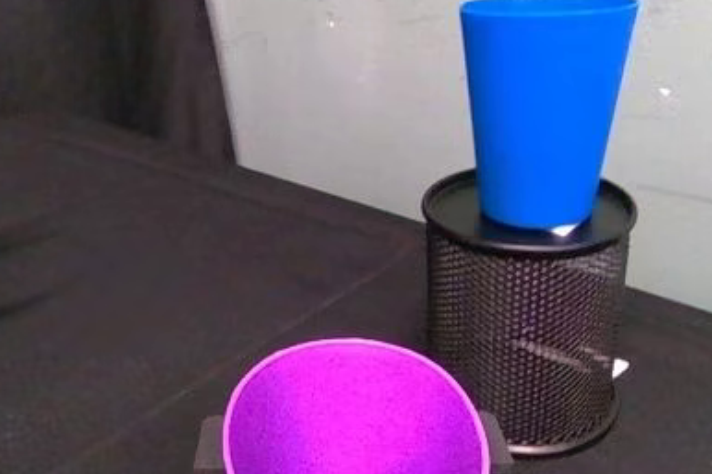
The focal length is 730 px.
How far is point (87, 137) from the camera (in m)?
0.765
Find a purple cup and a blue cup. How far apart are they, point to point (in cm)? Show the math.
Purple cup: pixel (353, 458), depth ~ 17.0 cm
Blue cup: pixel (546, 106), depth ~ 25.4 cm
Difference in the image plane ~ 12.0 cm
Depth difference = 25.4 - 17.0 = 8.4 cm
Distance = sqrt(difference in the image plane**2 + depth difference**2) = sqrt(12.0**2 + 8.4**2) = 14.6 cm
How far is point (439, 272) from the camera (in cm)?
29.4
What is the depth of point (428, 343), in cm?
32.3
